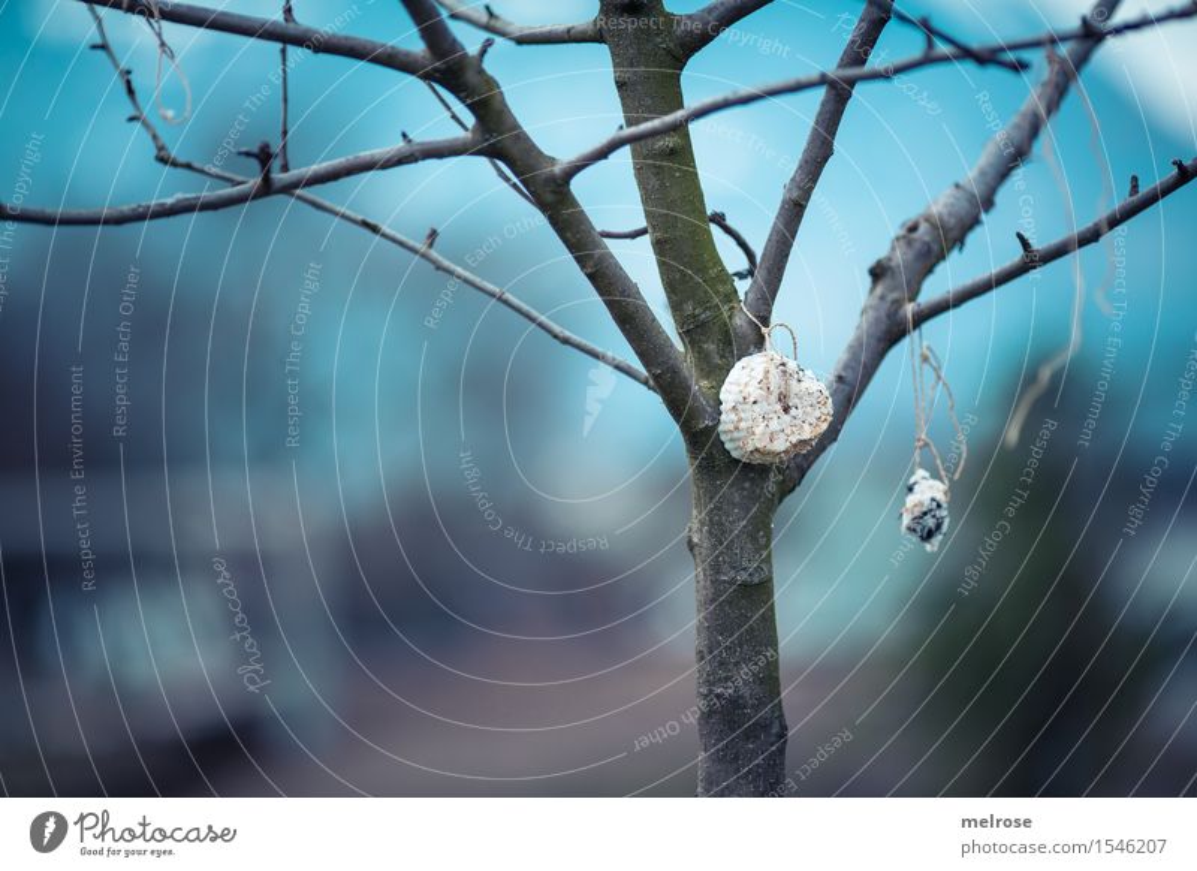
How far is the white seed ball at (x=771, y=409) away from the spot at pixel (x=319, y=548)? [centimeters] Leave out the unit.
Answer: 43.8
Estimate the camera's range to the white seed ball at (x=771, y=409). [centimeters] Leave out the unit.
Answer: 93.2
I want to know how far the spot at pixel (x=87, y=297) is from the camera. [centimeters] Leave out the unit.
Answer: 116.8
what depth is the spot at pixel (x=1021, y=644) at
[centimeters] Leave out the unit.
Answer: 133.0
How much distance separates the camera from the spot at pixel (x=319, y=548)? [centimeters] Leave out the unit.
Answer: 120.3
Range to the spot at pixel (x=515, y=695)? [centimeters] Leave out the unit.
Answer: 117.6
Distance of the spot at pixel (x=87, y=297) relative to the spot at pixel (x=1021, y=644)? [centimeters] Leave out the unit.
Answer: 83.3
